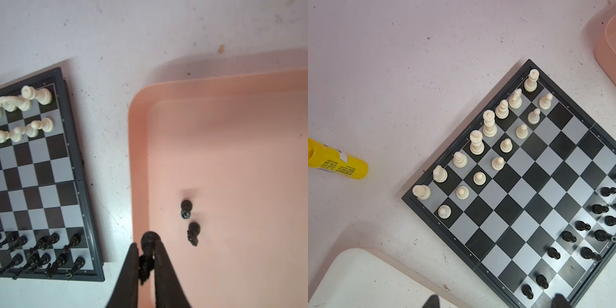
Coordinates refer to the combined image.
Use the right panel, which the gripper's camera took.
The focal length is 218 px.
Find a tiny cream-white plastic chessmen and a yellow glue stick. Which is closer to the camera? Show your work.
Tiny cream-white plastic chessmen: pixel (489, 123), depth ≈ 26.1 cm
Yellow glue stick: pixel (327, 158), depth ≈ 21.7 cm
Compare the depths: 21.7 < 26.1
Answer: yellow glue stick
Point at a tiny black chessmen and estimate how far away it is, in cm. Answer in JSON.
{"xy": [599, 208], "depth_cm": 28.3}
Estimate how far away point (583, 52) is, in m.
0.333
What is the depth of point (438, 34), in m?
0.322
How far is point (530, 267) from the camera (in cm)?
27.7
